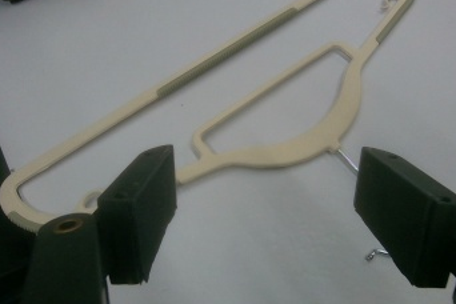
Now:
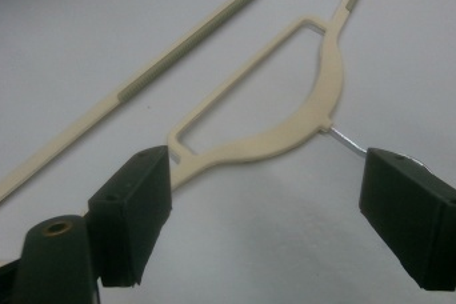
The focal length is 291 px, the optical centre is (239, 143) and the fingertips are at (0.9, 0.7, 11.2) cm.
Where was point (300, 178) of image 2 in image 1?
[302, 189]
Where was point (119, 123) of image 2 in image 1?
[154, 115]
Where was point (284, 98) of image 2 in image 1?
[302, 115]
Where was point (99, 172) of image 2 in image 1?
[130, 156]
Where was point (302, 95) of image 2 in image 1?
[318, 115]
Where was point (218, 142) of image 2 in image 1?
[236, 145]
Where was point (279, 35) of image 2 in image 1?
[308, 56]
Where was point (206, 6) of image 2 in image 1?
[247, 19]
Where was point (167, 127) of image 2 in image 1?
[195, 125]
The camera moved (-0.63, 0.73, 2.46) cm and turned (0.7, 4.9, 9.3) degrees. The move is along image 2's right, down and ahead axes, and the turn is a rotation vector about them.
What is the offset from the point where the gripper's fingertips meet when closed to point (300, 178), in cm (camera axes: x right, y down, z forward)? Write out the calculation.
Match in image 1: (302, 189)
Lens distortion: small
With the camera's turn undone = (302, 189) rotated by (-0.7, -4.9, -9.3) degrees = (283, 183)
Parallax in x = 283 − 300 = -17 px
Pixels from centre = 283 − 239 = 44 px
Depth = (focal length × move right − pixels from centre × move ahead) ÷ parallax = (291 × (-0.63) − 44 × 2.46) ÷ (-17) = (-183.33 − 108.24) ÷ (-17) = -291.57 ÷ (-17) = 17.2 cm
Right of the camera = (x − centre x) × depth ÷ focal length = (300 − 239) × 17.2 ÷ 291 = 3.6 cm
Down from the camera = (y − centre y) × depth ÷ focal length = (178 − 143) × 17.2 ÷ 291 = 2.1 cm
From the fingertips = (right, down, depth) − fingertips = (3.6, 2.1, 17.2) − (0.9, 0.7, 11.2) = (2.7, 1.4, 6.0) cm
Between the fingers? no
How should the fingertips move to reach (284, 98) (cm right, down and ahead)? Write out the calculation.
Match in image 1: (302, 115)
Lens distortion: small
With the camera's turn undone = (302, 115) rotated by (-0.7, -4.9, -9.3) degrees = (271, 111)
Parallax in x = 271 − 284 = -13 px
Pixels from centre = 271 − 239 = 32 px
Depth = (focal length × move right − pixels from centre × move ahead) ÷ parallax = (291 × (-0.63) − 32 × 2.46) ÷ (-13) = (-183.33 − 78.72) ÷ (-13) = -262.05 ÷ (-13) = 20.2 cm
Right of the camera = (x − centre x) × depth ÷ focal length = (284 − 239) × 20.2 ÷ 291 = 3.1 cm
Down from the camera = (y − centre y) × depth ÷ focal length = (98 − 143) × 20.2 ÷ 291 = -3.1 cm
From the fingertips = (right, down, depth) − fingertips = (3.1, -3.1, 20.2) − (0.9, 0.7, 11.2) = (2.2, -3.8, 9.0) cm
Between the fingers? no
